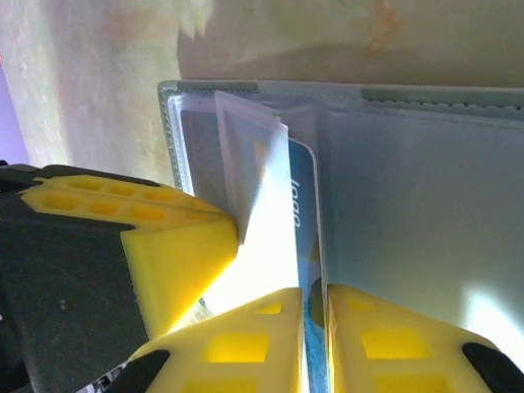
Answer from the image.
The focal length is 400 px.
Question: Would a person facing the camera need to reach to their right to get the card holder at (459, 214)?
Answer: no

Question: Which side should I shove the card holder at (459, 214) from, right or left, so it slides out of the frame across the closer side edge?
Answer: left

